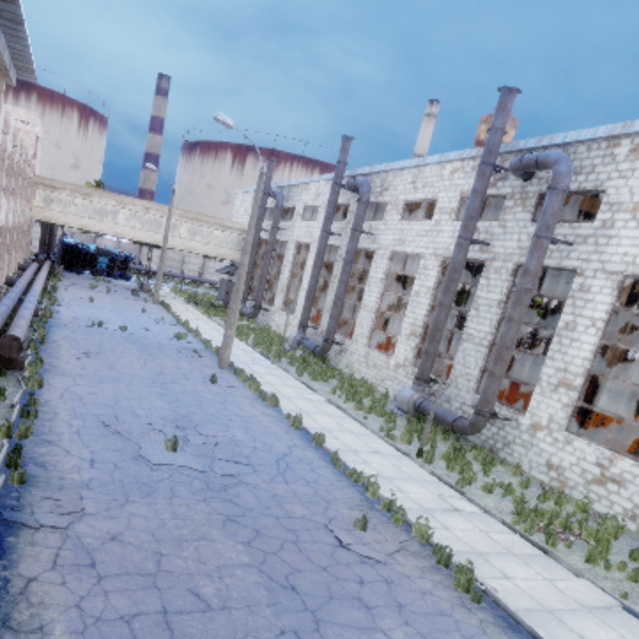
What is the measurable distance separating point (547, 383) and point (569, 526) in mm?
6338

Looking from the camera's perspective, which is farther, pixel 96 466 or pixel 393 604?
pixel 96 466

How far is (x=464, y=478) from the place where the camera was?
659 inches

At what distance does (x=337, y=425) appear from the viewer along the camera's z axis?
2047cm

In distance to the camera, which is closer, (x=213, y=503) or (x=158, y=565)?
(x=158, y=565)

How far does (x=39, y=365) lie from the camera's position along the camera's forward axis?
1824 cm

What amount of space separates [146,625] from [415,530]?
7021mm

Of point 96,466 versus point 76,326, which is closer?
point 96,466

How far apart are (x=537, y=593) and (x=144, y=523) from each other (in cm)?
781

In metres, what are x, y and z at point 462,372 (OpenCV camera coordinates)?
(5.75, 2.41, 24.52)

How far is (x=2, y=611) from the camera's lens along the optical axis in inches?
249

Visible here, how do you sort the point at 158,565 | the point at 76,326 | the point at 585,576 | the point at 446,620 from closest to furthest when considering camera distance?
the point at 158,565 < the point at 446,620 < the point at 585,576 < the point at 76,326

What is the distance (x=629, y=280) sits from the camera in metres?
20.4

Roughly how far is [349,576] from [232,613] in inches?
109

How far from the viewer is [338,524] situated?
39.0ft

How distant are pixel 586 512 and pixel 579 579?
18.1 ft

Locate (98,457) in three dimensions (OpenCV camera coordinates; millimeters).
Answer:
(-5114, 3191, 12168)

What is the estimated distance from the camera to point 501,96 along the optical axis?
24264 mm

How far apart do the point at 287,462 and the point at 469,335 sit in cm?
1217

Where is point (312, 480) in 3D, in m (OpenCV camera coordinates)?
(-0.20, 4.20, 14.25)

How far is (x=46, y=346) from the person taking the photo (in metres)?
21.9

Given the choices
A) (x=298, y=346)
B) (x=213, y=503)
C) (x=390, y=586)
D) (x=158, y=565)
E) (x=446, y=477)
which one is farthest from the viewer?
(x=298, y=346)

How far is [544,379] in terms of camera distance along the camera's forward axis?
20.9 metres
